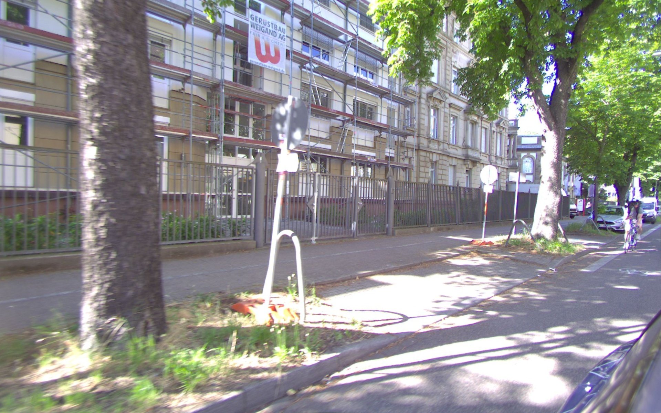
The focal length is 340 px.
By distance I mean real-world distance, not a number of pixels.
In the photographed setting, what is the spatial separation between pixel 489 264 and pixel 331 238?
14.4 feet

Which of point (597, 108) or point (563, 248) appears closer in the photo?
point (563, 248)

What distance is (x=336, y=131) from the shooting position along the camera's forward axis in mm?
18356

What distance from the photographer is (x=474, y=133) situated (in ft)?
97.9

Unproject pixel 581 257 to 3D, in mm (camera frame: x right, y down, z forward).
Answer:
(7233, 1506, 9685)

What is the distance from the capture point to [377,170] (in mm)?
20803

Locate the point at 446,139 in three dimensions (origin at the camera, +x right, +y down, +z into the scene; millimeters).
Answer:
(9187, -4603, 26062)

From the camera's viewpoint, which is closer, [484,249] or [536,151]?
[484,249]

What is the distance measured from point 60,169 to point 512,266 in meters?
13.0

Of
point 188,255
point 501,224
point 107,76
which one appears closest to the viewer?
point 107,76

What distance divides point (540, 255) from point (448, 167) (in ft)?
59.6

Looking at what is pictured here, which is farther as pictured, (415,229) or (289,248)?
(415,229)

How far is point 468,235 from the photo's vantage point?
42.0ft

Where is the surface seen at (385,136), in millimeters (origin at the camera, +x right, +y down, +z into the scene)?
(3718, -3964, 21247)

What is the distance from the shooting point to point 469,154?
28363 mm

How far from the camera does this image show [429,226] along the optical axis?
1380cm

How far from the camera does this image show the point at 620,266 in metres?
8.45

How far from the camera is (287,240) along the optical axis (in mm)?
9479

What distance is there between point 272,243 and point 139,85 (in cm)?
655

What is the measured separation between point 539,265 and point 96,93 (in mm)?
9292

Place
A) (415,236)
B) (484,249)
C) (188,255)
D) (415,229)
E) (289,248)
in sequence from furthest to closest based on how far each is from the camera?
(415,229) → (415,236) → (484,249) → (289,248) → (188,255)

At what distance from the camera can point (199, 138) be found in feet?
42.8

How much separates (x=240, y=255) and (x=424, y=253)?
4547 millimetres
